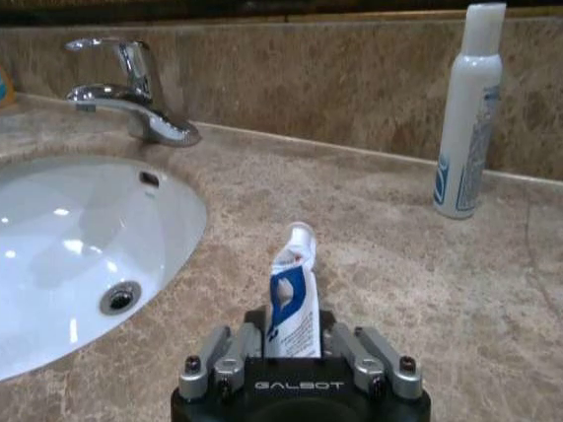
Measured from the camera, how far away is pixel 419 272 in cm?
25.9

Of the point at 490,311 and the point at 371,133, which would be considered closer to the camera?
the point at 490,311

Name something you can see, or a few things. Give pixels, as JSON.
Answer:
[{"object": "small white tube", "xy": [292, 296]}]

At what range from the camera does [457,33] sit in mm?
348

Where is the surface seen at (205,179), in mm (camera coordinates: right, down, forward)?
(-97, -29, 405)

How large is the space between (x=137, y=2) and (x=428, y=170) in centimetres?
51.2

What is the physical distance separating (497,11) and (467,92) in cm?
4.8

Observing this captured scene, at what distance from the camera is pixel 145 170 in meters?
0.504

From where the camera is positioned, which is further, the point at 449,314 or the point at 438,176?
the point at 438,176

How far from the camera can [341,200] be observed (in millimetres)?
349

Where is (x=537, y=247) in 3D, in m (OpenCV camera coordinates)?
(0.212, 0.023, 0.269)

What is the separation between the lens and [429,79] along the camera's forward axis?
0.372 meters

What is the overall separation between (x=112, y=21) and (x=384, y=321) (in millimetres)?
638

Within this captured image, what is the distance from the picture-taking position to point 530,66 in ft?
1.066

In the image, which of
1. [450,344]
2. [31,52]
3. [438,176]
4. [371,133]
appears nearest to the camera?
[450,344]

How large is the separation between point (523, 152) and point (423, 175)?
0.099m

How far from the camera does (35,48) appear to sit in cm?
76.0

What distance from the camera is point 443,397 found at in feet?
0.599
